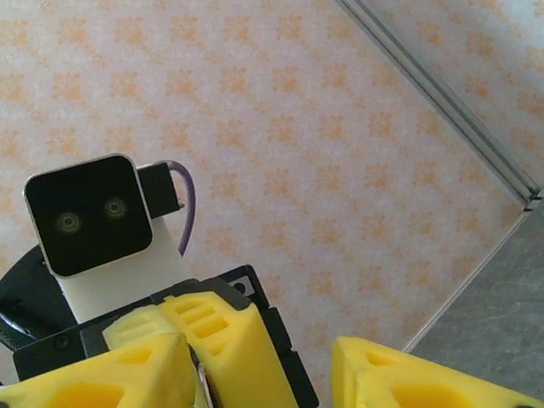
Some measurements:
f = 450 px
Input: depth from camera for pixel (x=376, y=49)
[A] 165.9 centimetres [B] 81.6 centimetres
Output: [B] 81.6 centimetres
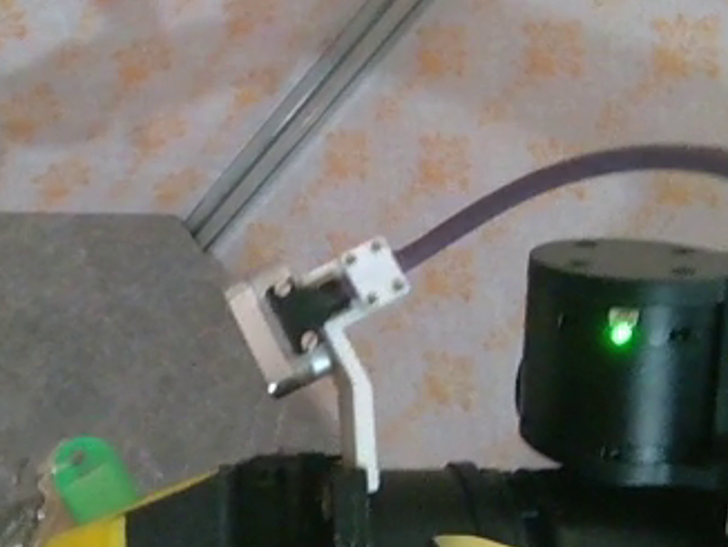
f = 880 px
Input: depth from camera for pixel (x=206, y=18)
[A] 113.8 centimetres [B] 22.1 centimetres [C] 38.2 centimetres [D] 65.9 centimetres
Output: [D] 65.9 centimetres
